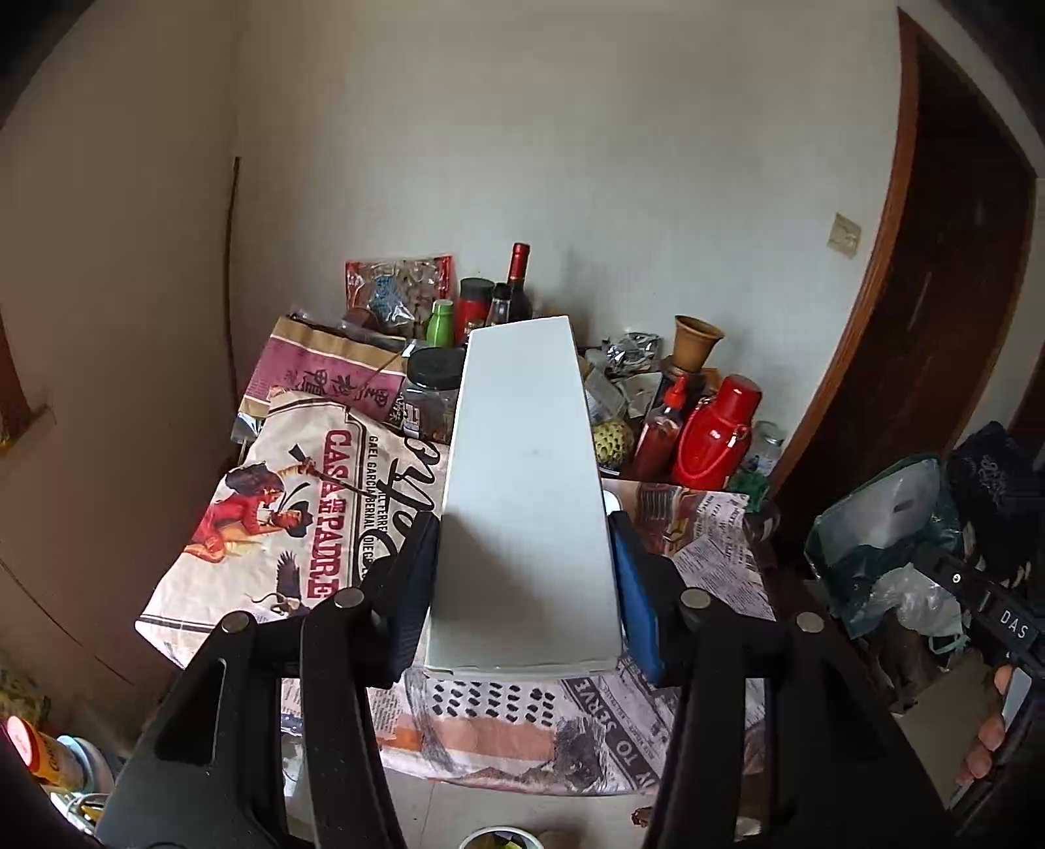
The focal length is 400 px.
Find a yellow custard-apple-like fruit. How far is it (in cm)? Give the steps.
Pixel: (614, 440)
Opposite edges: (610, 420), (618, 467)
Span in pixels = sqrt((618 - 610)^2 + (467 - 420)^2) = 48 px
Actual span ≈ 7.5 cm
Distance from the camera = focal length * actual span / span in pixels = 400 * 7.5 / 48 = 62.5 cm
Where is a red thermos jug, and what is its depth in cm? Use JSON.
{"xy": [716, 434], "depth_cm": 53.4}
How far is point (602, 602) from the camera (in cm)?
9.7
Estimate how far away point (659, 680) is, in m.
0.06
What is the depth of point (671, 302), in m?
0.78
